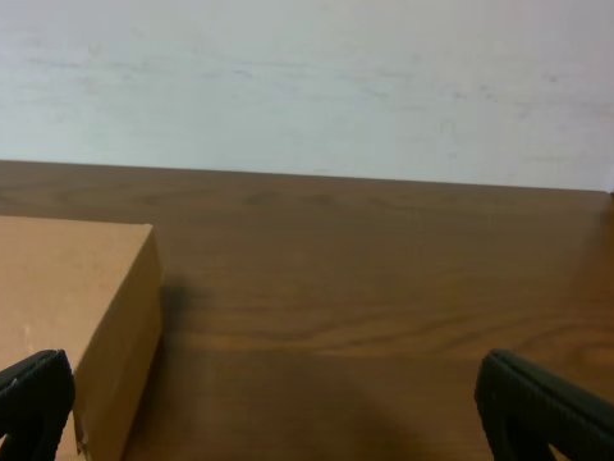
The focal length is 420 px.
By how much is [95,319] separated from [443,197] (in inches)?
20.32

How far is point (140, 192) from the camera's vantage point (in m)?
0.523

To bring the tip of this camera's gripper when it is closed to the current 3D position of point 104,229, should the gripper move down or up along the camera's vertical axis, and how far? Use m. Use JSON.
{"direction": "up", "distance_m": 0.035}

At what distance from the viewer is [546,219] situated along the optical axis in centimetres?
58.2

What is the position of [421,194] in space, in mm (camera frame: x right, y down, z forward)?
(162, -52, 610)

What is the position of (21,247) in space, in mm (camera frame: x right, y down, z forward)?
(-167, 10, 227)

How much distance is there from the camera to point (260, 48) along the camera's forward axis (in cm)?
52.7

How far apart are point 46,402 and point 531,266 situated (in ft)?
1.626

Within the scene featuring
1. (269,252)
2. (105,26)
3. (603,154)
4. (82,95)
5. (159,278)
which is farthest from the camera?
(603,154)

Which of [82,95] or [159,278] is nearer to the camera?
[159,278]

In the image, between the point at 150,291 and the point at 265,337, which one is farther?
the point at 265,337

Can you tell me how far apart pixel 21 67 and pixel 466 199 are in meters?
0.632

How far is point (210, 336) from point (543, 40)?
55.5 centimetres

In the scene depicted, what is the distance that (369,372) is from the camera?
1.043 ft

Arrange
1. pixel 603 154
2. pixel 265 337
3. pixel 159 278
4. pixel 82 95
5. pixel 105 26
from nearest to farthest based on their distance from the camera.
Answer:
pixel 159 278 < pixel 265 337 < pixel 105 26 < pixel 82 95 < pixel 603 154

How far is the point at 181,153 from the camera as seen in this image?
0.586 metres

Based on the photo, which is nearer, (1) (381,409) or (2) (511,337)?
(1) (381,409)

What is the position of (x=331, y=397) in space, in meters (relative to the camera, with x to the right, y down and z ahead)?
(0.017, 0.117, 0.294)

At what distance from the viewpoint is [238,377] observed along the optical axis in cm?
29.8

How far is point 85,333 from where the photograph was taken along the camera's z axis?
179mm

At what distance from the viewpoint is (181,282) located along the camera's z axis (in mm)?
379

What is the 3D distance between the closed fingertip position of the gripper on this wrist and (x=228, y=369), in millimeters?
224

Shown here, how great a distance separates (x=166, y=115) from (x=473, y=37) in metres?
0.416

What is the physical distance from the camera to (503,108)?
601mm

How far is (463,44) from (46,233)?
53.4cm

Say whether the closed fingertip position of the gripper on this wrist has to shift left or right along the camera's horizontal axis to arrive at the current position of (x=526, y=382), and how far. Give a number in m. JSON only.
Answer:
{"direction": "right", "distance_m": 0.050}

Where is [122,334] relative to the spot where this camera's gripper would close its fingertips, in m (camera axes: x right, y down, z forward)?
(-0.091, 0.022, 0.122)
